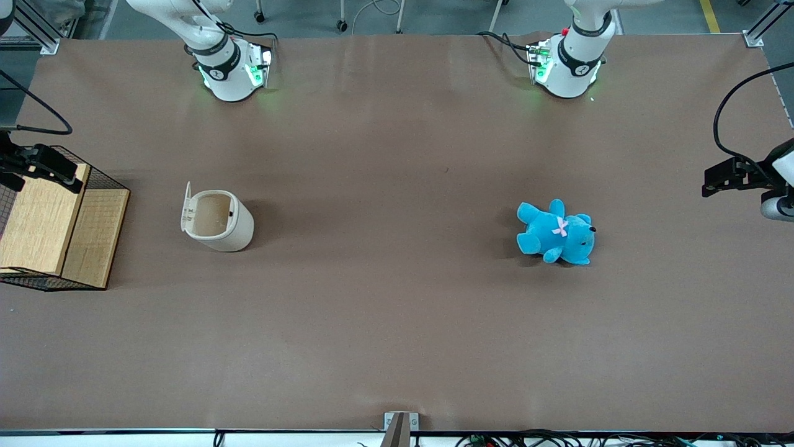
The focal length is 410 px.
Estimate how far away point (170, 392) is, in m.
0.996
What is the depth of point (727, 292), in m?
1.052
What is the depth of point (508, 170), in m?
1.191
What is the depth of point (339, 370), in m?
1.007
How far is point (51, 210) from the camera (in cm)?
97.7
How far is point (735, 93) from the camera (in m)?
1.276
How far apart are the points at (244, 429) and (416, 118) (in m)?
0.951
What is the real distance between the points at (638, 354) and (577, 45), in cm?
82.5
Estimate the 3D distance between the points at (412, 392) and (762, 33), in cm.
160.6
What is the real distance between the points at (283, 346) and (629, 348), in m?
0.862
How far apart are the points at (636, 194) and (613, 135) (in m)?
0.197
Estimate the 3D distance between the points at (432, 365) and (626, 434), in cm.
46.7
